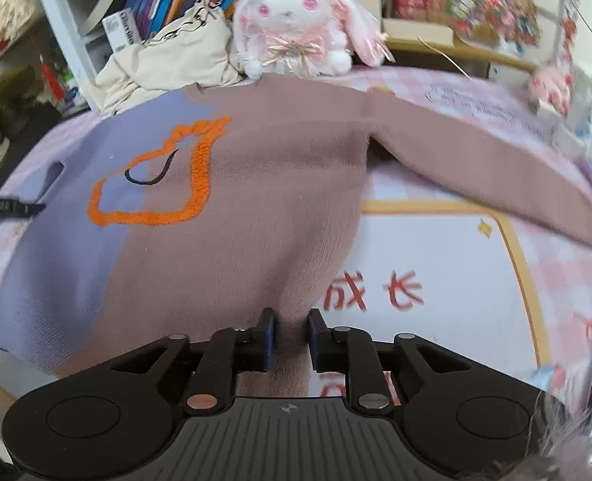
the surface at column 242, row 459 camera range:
39 mm
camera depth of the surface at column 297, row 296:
146 mm
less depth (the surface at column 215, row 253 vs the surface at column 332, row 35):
The surface at column 215, row 253
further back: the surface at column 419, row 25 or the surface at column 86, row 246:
The surface at column 419, row 25
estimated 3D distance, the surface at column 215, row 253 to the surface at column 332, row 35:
331 mm
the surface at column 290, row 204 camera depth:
190 mm
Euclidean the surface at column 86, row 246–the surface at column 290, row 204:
169 mm
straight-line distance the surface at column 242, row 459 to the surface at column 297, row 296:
108 mm
